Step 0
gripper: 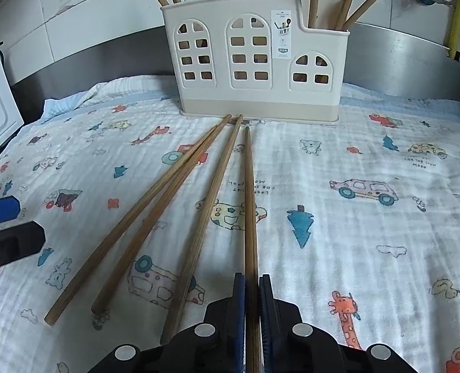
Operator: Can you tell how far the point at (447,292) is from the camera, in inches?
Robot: 4.0 in.
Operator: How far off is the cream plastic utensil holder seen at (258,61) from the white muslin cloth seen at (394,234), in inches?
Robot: 7.9 in.
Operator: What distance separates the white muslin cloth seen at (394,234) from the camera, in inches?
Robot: 5.7 in.
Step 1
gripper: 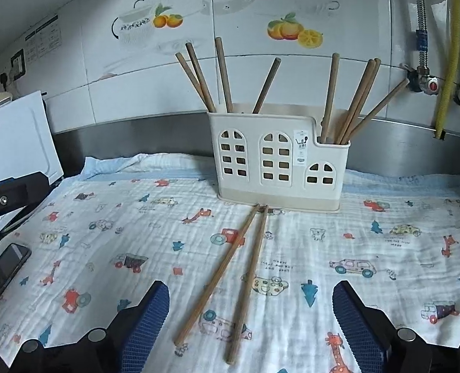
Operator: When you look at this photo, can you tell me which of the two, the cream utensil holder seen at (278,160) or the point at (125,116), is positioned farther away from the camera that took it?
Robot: The point at (125,116).
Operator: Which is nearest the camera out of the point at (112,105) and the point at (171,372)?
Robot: The point at (171,372).
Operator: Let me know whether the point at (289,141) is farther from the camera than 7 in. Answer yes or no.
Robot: Yes.
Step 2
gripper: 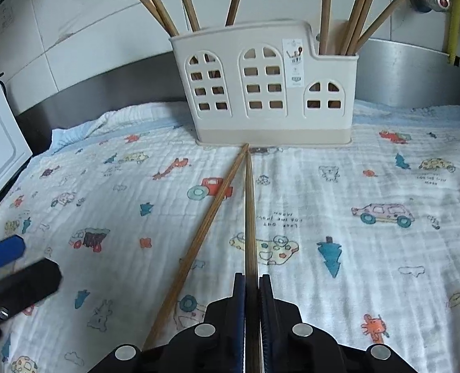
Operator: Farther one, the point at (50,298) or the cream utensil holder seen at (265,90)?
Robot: The cream utensil holder seen at (265,90).
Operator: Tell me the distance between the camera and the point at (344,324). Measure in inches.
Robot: 4.9 in.
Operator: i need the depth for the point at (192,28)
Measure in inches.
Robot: 8.8 in.
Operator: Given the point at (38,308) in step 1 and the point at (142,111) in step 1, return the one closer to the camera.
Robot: The point at (38,308) in step 1.
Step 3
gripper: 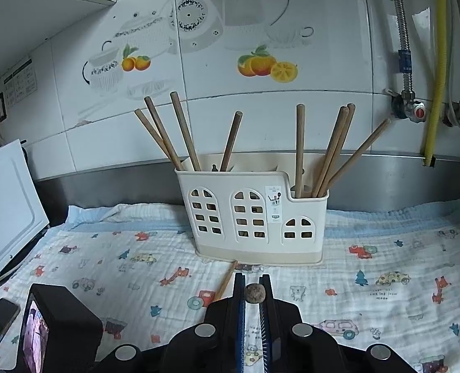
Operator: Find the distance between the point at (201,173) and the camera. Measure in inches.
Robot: 12.3 in.
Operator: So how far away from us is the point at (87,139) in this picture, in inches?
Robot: 20.4 in.
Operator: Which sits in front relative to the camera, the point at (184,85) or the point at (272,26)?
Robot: The point at (272,26).
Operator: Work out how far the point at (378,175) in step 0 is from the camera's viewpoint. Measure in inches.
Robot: 7.5 in.
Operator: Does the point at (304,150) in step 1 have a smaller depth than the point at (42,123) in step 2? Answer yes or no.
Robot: Yes.
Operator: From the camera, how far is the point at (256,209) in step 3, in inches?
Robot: 12.2 in.
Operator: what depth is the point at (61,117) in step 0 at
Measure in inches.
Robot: 16.3 in.
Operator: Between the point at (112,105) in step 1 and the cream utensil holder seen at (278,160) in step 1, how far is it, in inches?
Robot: 17.1 in.
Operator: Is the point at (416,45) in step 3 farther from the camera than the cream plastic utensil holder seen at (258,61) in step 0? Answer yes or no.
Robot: Yes.
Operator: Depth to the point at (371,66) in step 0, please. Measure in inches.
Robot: 12.9 in.
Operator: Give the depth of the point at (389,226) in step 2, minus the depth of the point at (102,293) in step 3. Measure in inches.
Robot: -5.9 in.
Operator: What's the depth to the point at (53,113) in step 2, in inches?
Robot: 18.4 in.
